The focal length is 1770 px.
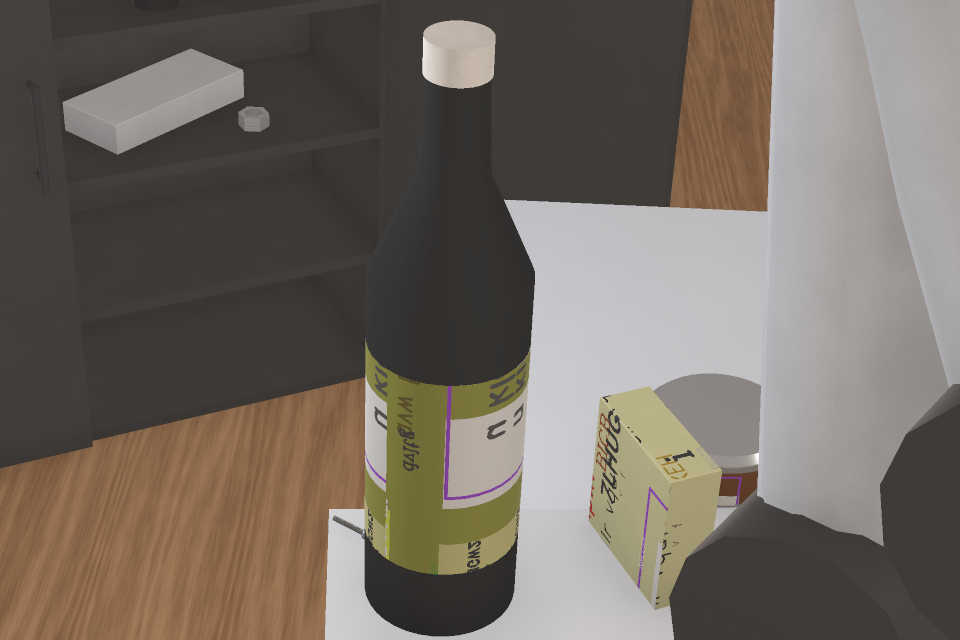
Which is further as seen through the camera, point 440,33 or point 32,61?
point 32,61

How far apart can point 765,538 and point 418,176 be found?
0.242m

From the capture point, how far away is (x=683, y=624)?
65.2 centimetres

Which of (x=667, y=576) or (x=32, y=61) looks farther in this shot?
(x=32, y=61)

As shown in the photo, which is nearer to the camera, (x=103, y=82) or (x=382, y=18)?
(x=382, y=18)

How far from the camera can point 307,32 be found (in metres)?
2.292

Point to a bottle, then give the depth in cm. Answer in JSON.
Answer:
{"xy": [447, 364], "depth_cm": 77.9}

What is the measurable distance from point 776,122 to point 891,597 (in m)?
0.164

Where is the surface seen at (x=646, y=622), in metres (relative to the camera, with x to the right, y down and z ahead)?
(0.083, 0.150, 0.881)

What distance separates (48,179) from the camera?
1921 millimetres

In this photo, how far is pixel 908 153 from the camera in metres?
0.521

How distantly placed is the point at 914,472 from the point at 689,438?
0.346 meters

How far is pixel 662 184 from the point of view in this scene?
192.2 centimetres

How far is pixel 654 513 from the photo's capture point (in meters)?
0.867

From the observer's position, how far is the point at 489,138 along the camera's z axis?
0.755 metres

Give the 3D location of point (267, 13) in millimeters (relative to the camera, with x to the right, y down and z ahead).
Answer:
(-238, -344, 1989)

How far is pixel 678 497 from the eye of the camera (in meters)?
0.851

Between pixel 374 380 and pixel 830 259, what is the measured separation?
0.295 m
